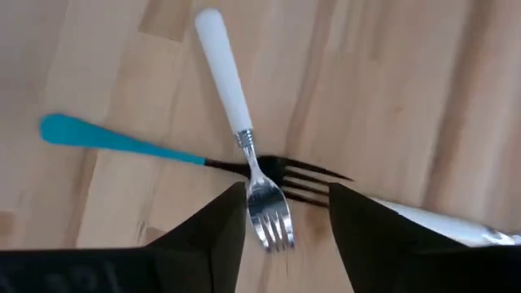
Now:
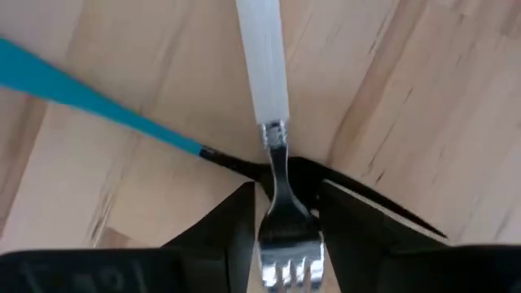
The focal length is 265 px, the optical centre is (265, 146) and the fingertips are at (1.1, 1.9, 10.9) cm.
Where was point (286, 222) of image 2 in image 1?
[262, 193]
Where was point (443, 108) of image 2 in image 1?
[348, 107]
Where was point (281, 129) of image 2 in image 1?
[247, 134]
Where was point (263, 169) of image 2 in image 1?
[246, 166]
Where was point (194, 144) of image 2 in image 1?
[199, 158]
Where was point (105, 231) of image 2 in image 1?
[147, 230]
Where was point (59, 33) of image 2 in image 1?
[101, 104]
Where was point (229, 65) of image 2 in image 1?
[212, 104]
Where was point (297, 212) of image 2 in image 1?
[268, 185]
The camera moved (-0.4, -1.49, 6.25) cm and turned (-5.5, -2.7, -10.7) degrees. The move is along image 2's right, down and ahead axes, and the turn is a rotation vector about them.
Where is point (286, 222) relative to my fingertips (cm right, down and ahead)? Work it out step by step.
Same point in image 1: (262, 193)
Lens distortion: small
With the camera's turn undone = (262, 193) rotated by (5.5, 2.7, 10.7) degrees = (268, 167)
Parallax in y = 167 - 222 = -55 px
Pixels from centre = 167 - 146 = 21 px
Depth = (focal length · move down - pixels from centre · move ahead) / parallax = (265 · (-1.49) - 21 · 6.25) / (-55) = (-394.85 - 131.25) / (-55) = -526.1 / (-55) = 9.6 cm
Right of the camera = (x - centre x) · depth / focal length = (286 - 265) · 9.6 / 265 = 0.8 cm
Down from the camera = (y - centre y) · depth / focal length = (222 - 146) · 9.6 / 265 = 2.8 cm
From the fingertips = (right, down, depth) - fingertips = (0.8, 2.8, 9.6) - (1.1, 1.9, 10.9) = (-0.3, 0.9, -1.3) cm
Between the fingers? yes
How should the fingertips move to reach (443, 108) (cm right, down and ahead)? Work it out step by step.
Same point in image 1: (348, 107)
Lens distortion: small
With the camera's turn undone = (348, 107) rotated by (5.5, 2.7, 10.7) degrees = (372, 98)
Parallax in x = 372 - 443 = -71 px
Pixels from centre = 372 - 265 = 107 px
Depth = (focal length · move right - pixels from centre · move ahead) / parallax = (265 · (-0.4) - 107 · 6.25) / (-71) = (-106 - 668.75) / (-71) = -774.75 / (-71) = 10.9 cm
Right of the camera = (x - centre x) · depth / focal length = (443 - 265) · 10.9 / 265 = 7.3 cm
Down from the camera = (y - centre y) · depth / focal length = (108 - 146) · 10.9 / 265 = -1.6 cm
From the fingertips = (right, down, depth) - fingertips = (7.3, -1.6, 10.9) - (1.1, 1.9, 10.9) = (6.2, -3.5, 0.0) cm
Between the fingers? no
